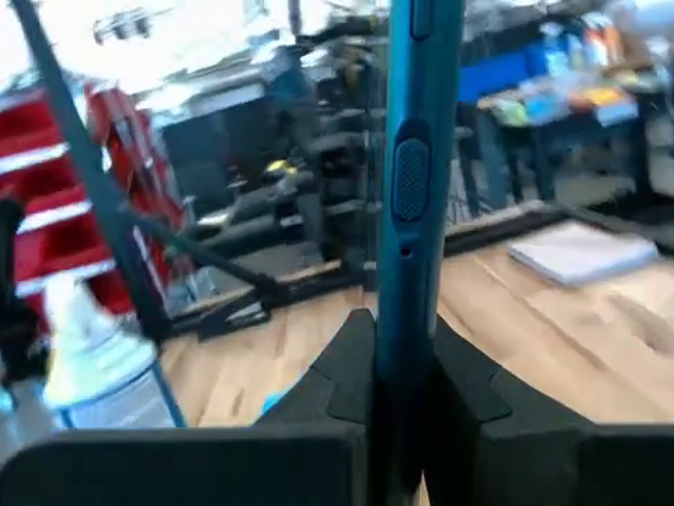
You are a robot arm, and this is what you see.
excess range of the point at (x=222, y=325) relative to the point at (x=201, y=390) = 180 millimeters
excess range of the point at (x=598, y=72) relative to the point at (x=534, y=270) = 2020 millimeters
excess range of the point at (x=510, y=73) relative to the point at (x=38, y=28) = 2308 millimeters
the point at (x=555, y=283) distance to camera = 593 millimeters
distance the point at (x=555, y=283) to the point at (x=598, y=72) = 2693 millimeters
